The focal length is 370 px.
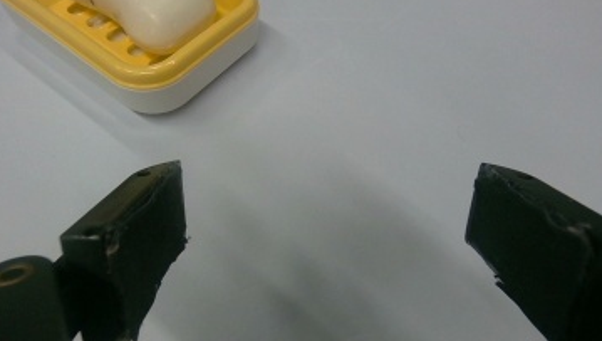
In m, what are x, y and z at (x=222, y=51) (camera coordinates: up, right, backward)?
(0.062, -0.041, -0.188)

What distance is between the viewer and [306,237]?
0.172 metres

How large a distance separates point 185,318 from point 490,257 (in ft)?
0.389

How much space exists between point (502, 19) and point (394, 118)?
0.138 m

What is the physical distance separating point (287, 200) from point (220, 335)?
67 millimetres

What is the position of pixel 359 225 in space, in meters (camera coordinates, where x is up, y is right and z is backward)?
(-0.027, 0.028, -0.179)

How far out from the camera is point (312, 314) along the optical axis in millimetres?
156

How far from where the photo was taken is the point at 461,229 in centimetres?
18.4

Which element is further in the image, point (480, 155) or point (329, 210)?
point (480, 155)

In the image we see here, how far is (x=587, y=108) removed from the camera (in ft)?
0.777

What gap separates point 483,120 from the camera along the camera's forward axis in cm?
22.1

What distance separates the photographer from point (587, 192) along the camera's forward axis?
20.5 centimetres

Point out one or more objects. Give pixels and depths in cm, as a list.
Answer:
- dish [188,57]: 17.1 cm

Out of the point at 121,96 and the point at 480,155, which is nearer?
the point at 121,96

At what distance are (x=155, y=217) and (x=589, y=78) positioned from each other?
0.298m

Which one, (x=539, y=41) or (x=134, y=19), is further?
(x=539, y=41)

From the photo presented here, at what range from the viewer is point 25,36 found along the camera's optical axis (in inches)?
8.35

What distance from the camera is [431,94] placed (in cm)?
22.6
